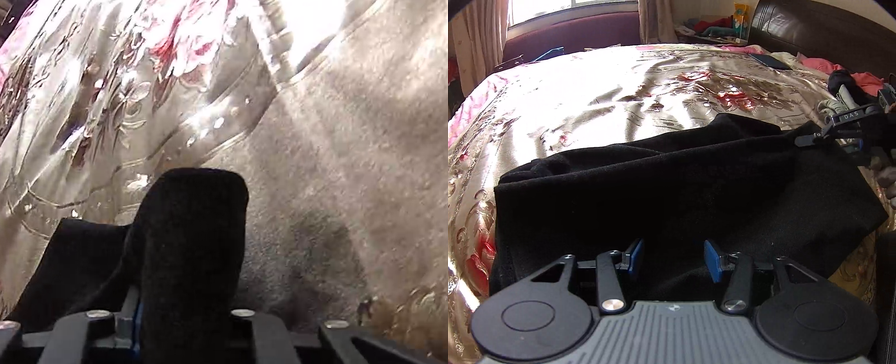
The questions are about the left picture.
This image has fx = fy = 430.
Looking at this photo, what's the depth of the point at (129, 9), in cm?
Roughly 38.6 cm from the viewpoint.
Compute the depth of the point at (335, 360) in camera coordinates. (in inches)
I'd say 3.0 in.
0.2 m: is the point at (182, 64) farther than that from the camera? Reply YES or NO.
YES
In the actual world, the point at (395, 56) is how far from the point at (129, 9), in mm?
Close to 313 mm.
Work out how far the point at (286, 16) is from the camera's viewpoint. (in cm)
That's 19.5 cm.
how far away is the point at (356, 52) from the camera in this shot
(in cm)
Roughly 15.5 cm.
